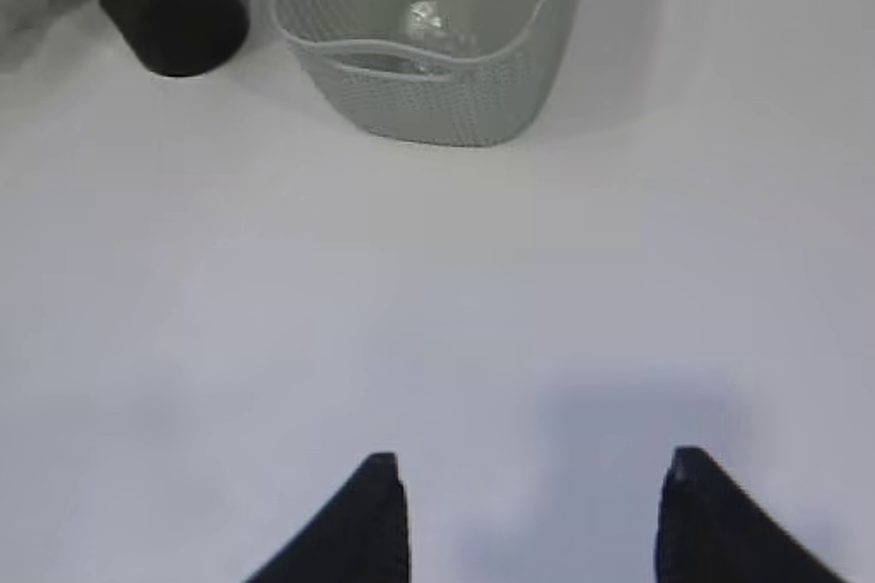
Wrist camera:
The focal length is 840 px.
lateral gap from the jaws to the basket at (428, 26) (m; positive means right) = -0.05
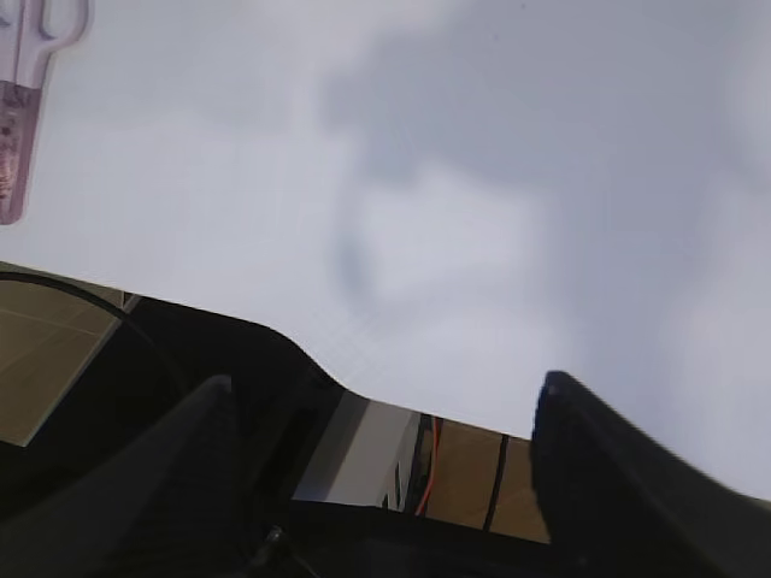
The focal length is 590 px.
lateral gap from the jaws to the pink scissors (m; positive means right) = -0.16
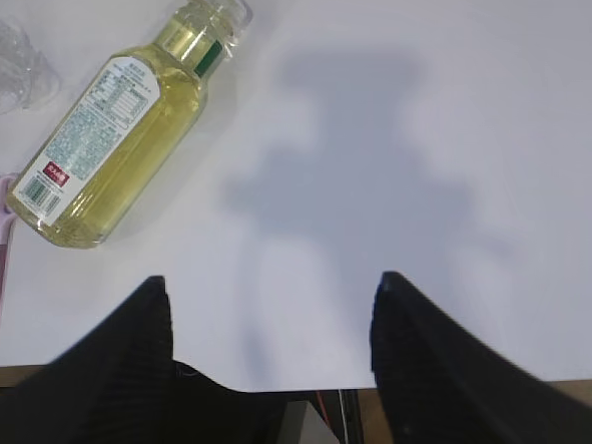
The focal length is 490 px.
lateral gap from the jaws to the yellow bottle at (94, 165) (m; use signs: + is right) = -0.11
